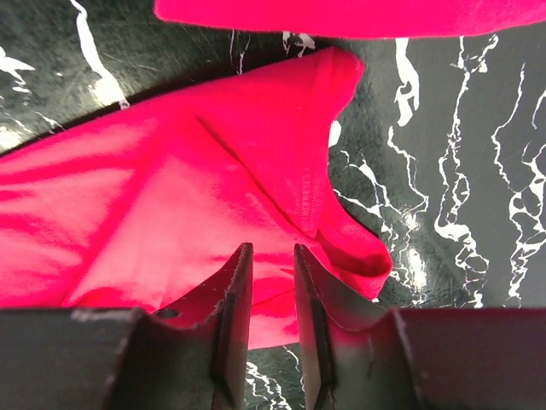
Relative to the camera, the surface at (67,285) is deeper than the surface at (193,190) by 38 millimeters.
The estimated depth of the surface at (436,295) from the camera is 294 millimeters.
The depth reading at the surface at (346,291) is 93 millimeters.
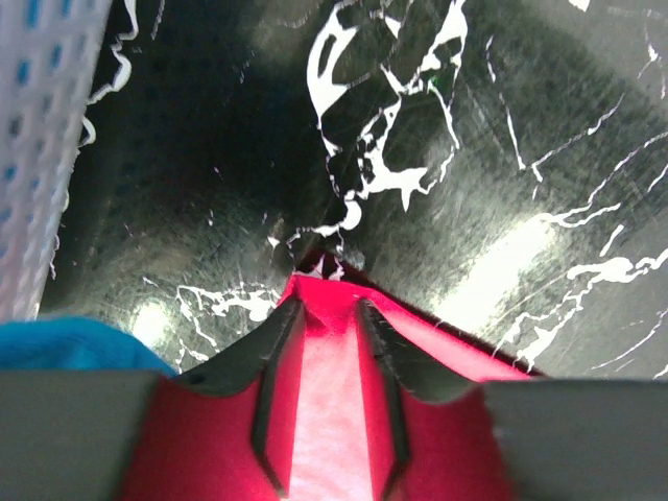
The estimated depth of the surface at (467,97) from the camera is 114 millimeters.
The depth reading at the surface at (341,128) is 121 millimeters.
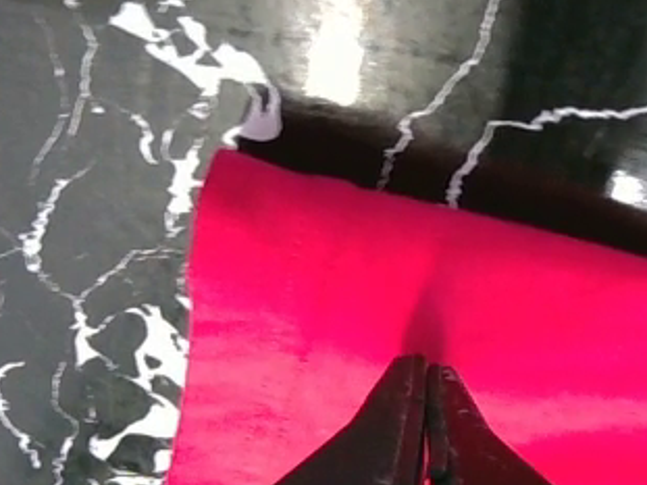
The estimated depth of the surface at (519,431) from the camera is 155 millimeters.
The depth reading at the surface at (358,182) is 143 millimeters.
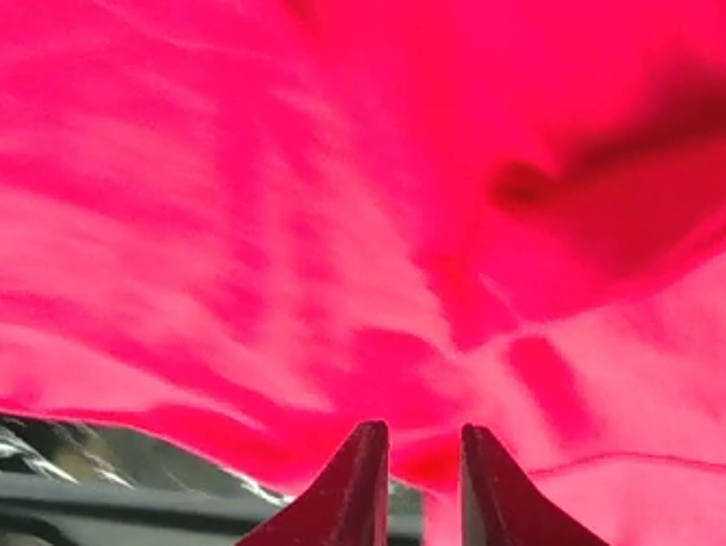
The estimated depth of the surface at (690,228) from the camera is 148 millimeters.
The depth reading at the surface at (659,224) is 152 millimeters.
